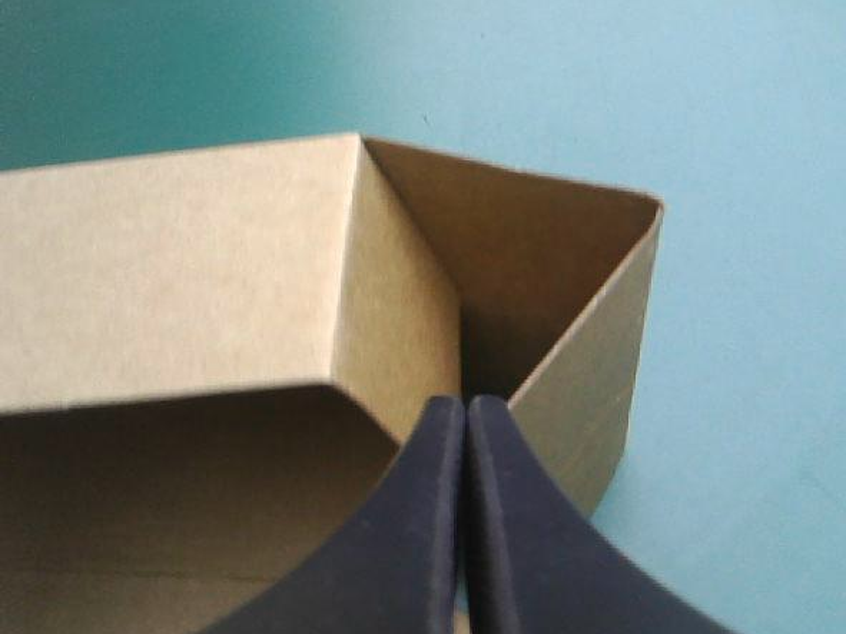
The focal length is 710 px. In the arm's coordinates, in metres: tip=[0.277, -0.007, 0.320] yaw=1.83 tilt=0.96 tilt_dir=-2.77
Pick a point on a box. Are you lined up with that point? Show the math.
Box: at (234, 322)
Spot straight below the gripper: (536, 626)
Error right in the image ≈ -0.072 m
Error up in the image ≈ 0.055 m
Image right, in the arm's axes = (cos(yaw), sin(yaw)) = (cos(1.83), sin(1.83)) = (-0.256, 0.967)
Image up, in the arm's axes = (-sin(yaw), cos(yaw)) = (-0.967, -0.256)
Move = error right × image right + error up × image up = -0.072 × (-0.256, 0.967) + 0.055 × (-0.967, -0.256) = (-0.035, -0.084) m
Goal = tip + move = (0.277, -0.007) + (-0.035, -0.084) = (0.242, -0.091) m
Distance to move = √((-0.035)² + (-0.084)²) = 0.091 m
Lined up (within 0.02 m)? 0.091 ≥ 0.02, so no
